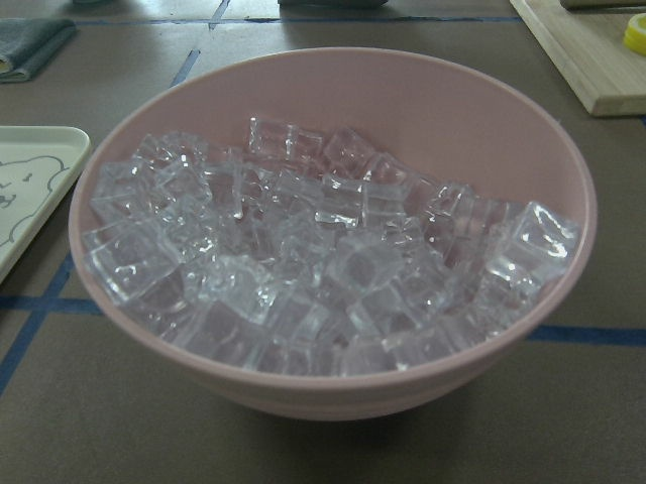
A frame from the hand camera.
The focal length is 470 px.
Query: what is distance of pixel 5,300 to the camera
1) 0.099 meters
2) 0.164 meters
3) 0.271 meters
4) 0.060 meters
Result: 3
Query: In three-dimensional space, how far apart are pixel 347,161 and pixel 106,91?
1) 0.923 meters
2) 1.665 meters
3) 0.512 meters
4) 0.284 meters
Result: 4
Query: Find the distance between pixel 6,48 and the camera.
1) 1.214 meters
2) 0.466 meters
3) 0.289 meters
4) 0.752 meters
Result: 2
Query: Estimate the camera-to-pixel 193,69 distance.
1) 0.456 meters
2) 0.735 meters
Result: 1
